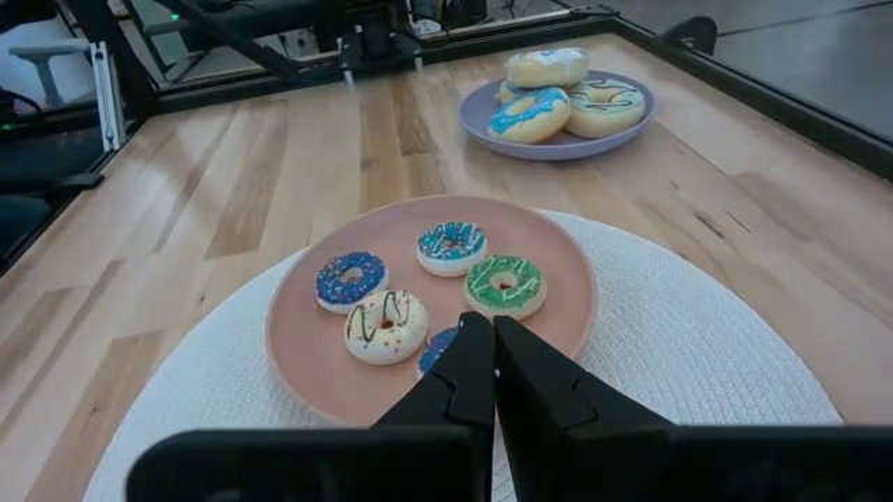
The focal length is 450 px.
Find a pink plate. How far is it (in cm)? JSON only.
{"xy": [352, 389], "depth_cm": 24.5}
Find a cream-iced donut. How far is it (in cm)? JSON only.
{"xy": [385, 326], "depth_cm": 26.7}
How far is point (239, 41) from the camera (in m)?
0.665
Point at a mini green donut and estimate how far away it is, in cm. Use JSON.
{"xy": [504, 280], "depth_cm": 28.0}
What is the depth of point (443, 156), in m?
0.455
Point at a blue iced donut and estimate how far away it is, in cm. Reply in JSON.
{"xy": [355, 276], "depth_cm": 29.9}
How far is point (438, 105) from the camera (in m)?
0.561
